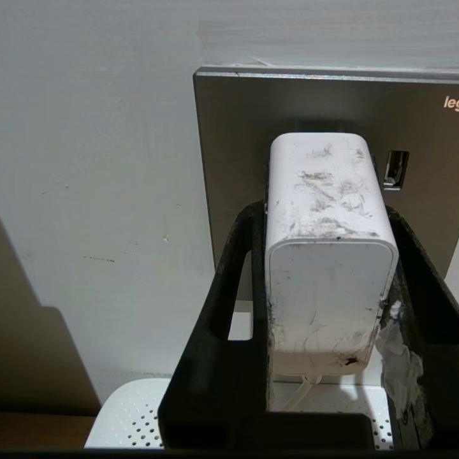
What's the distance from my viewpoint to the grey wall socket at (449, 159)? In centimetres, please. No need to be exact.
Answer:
Along the camera's viewing axis, the grey wall socket at (449, 159) is 13 centimetres out.
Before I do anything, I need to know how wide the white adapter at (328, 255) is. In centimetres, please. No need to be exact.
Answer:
The real width of the white adapter at (328, 255) is roughly 3 centimetres.
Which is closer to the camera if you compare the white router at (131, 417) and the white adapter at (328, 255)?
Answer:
When the white router at (131, 417) and the white adapter at (328, 255) are compared by distance to the camera, the closer is the white adapter.
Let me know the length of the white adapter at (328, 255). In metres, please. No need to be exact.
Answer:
The true length of the white adapter at (328, 255), not its pixel size, is 0.07 metres.
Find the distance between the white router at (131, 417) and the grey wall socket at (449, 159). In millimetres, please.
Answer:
The actual distance between the white router at (131, 417) and the grey wall socket at (449, 159) is close to 194 millimetres.
